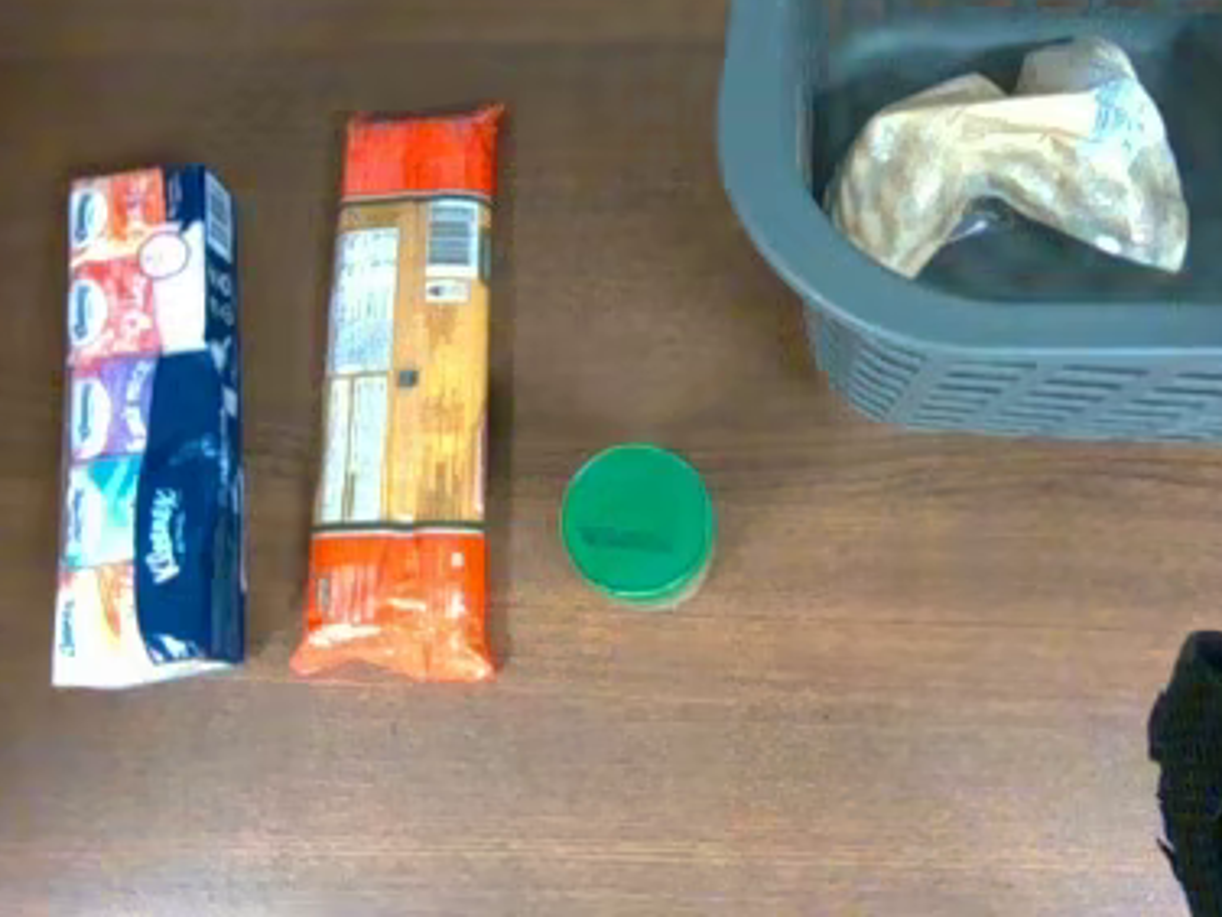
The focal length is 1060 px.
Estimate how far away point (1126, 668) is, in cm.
48.9
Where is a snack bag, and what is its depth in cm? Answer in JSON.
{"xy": [394, 619], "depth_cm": 50.4}
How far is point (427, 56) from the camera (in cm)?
64.1
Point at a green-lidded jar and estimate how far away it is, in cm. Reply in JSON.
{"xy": [638, 512], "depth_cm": 45.3}
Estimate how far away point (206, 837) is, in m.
0.507
